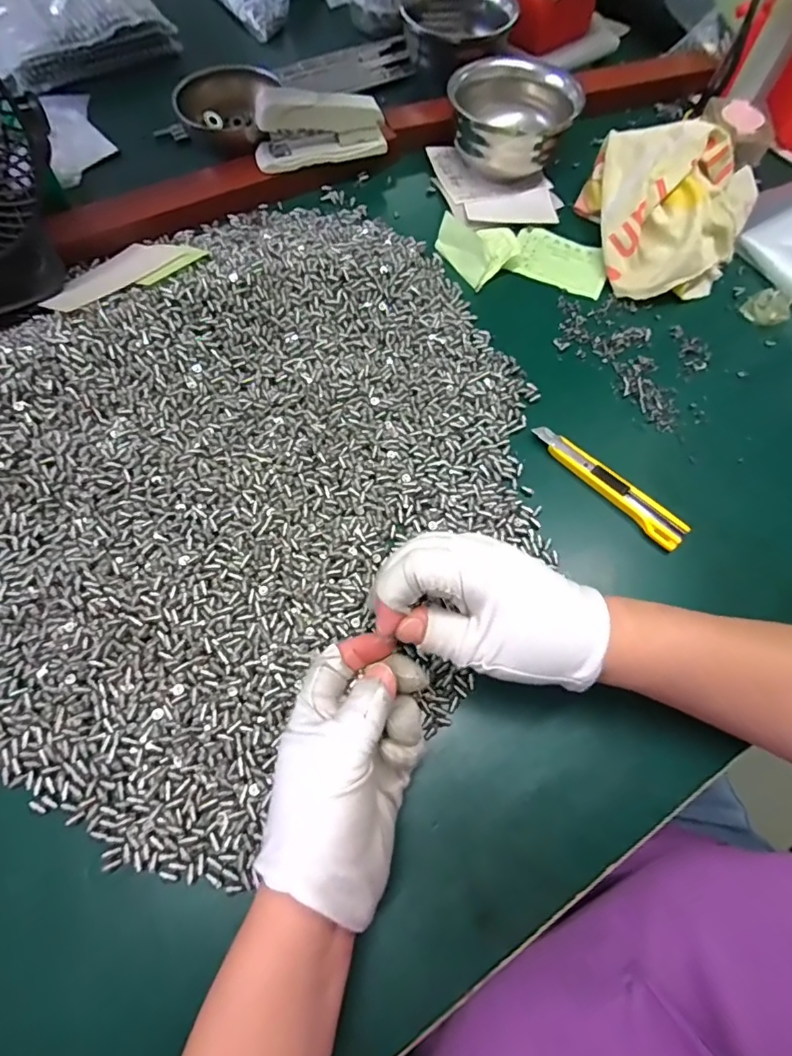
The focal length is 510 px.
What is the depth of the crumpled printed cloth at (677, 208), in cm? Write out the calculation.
Edge pixels: (573, 207), (754, 206)
Real span parallel to the image plane ≈ 16.0 cm
Span in the image = √((754 − 573)² + (207 − 206)²) = 181 px
Distance from the camera = focal length × real span / span in the image = 510 × 16.0 / 181 = 45.1 cm
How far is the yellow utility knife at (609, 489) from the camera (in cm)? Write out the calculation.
Edge pixels: (533, 428), (681, 543)
Real span parallel to the image plane ≈ 13.9 cm
Span in the image = √((681 − 533)² + (543 − 428)²) = 187 px
Distance from the camera = focal length × real span / span in the image = 510 × 13.9 / 187 = 37.9 cm
